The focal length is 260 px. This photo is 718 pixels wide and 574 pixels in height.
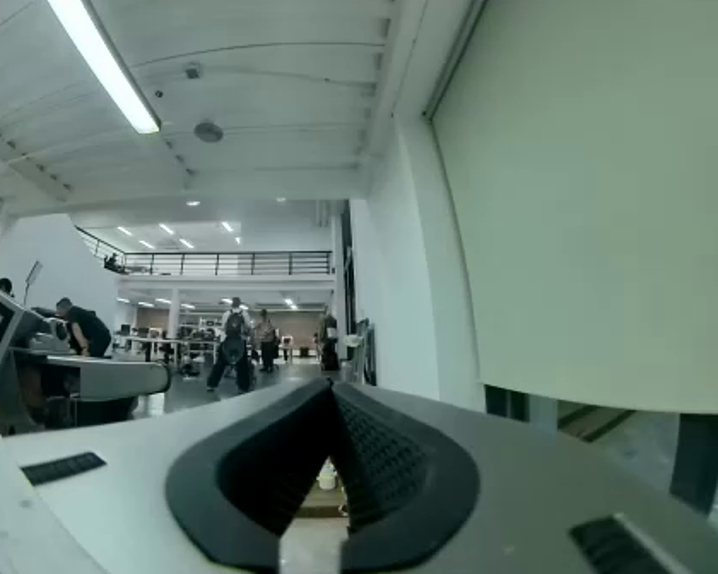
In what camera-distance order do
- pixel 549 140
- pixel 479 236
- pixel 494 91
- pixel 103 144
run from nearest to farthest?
pixel 549 140 → pixel 494 91 → pixel 479 236 → pixel 103 144

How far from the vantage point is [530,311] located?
2.670 feet

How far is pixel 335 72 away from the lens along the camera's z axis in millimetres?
1256

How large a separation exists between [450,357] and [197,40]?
2.09 meters

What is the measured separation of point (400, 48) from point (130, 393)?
156.5 cm

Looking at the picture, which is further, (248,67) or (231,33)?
(248,67)

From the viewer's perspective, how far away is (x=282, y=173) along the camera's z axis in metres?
2.23

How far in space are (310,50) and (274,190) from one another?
4.311ft

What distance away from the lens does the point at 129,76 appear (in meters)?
0.74

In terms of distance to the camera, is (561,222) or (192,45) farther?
(192,45)

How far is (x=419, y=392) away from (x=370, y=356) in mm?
1113

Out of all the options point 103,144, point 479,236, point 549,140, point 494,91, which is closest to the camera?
point 549,140

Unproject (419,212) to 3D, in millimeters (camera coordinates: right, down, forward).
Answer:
(306, -363, 1238)

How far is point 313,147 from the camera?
1939 millimetres

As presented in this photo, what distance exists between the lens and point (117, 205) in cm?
199.5

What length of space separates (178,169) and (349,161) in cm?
161.0

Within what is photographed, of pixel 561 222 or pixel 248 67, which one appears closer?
pixel 561 222

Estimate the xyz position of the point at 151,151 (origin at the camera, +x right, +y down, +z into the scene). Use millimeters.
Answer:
(-1717, -1095, 1559)

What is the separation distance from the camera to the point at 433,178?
1281 millimetres

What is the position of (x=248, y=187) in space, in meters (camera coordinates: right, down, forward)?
(-1.032, -0.930, 2.167)

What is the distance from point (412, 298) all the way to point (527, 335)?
64.1cm

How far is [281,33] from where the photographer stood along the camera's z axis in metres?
0.94

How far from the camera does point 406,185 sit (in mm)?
1362
